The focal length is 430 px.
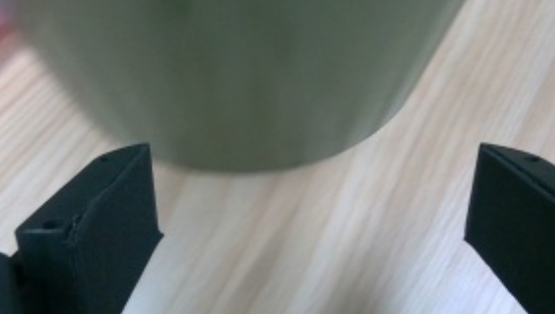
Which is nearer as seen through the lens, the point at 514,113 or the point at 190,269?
the point at 190,269

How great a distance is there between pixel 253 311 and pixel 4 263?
0.078 metres

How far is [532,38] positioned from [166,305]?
0.185 meters

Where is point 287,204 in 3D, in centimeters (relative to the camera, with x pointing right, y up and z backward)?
(0.3, -1.6, -14.5)

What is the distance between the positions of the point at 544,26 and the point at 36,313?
0.219 metres

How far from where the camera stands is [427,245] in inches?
5.44

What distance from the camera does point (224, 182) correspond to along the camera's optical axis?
149mm

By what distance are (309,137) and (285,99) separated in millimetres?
21

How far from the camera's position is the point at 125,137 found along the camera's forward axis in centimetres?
15.1

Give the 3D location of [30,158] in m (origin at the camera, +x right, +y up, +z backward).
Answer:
(-0.089, -0.001, -0.154)

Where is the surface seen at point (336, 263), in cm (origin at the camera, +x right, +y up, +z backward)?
(1.9, -3.4, -13.5)

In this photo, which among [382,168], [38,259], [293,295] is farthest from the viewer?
[382,168]

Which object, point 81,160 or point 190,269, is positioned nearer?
point 190,269

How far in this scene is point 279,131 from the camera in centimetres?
13.6

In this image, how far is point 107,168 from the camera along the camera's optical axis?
8.6 centimetres

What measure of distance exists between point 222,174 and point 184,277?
3.7cm

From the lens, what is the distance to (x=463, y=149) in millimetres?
157

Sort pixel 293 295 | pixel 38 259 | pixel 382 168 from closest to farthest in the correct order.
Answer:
1. pixel 38 259
2. pixel 293 295
3. pixel 382 168

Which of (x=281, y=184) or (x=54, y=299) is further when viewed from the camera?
(x=281, y=184)

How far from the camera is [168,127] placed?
135mm

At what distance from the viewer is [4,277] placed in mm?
62

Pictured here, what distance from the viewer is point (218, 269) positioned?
0.438 ft

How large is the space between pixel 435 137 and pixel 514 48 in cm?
6.4
